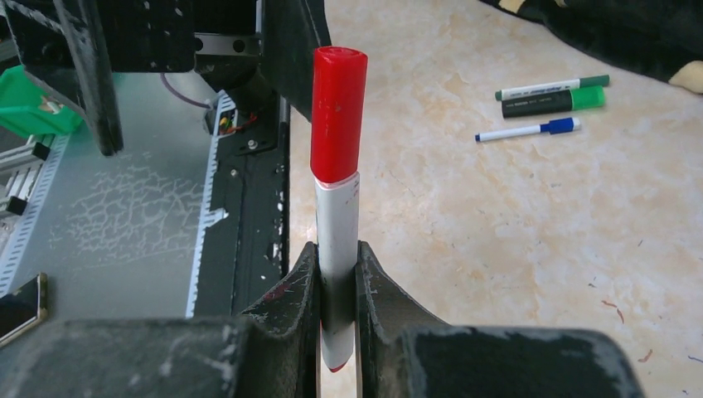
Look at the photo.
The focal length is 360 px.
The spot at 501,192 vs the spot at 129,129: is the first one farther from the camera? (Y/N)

N.

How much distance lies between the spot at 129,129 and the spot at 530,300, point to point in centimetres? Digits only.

69.4

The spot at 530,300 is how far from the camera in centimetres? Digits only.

33.8

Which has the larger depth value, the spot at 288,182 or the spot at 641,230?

spot at 288,182

